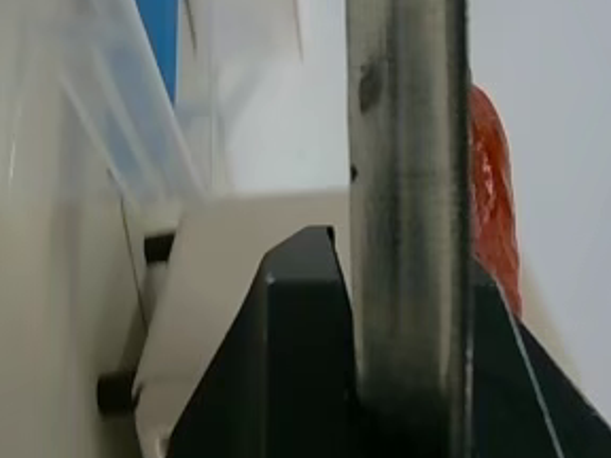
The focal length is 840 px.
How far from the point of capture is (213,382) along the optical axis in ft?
0.228

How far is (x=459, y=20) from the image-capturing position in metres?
0.057

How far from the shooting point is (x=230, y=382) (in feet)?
0.224

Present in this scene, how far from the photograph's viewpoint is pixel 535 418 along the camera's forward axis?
0.067 metres

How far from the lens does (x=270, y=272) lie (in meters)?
0.078

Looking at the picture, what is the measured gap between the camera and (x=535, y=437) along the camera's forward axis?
6.5cm
